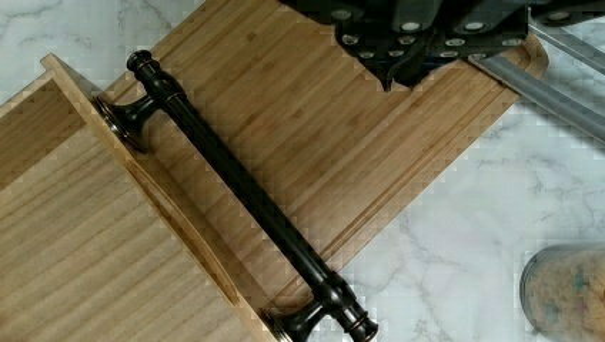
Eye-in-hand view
What distance is pixel (x=166, y=148) from the camera at?
=> approximately 441 millimetres
Let me know the depth of pixel (x=220, y=93).
=> approximately 450 millimetres
Pixel (x=248, y=64) farther than pixel (x=313, y=270) by?
=> approximately 103 millimetres
For this image, is the camera closer to pixel (x=577, y=312) or not, when compared with pixel (x=72, y=299)?
=> yes
Work out how far pixel (x=545, y=281) is from the camera's viewpoint.
=> approximately 377 millimetres
What's the straight distance from pixel (x=72, y=299) over to pixel (x=220, y=93)?
=> approximately 244 millimetres
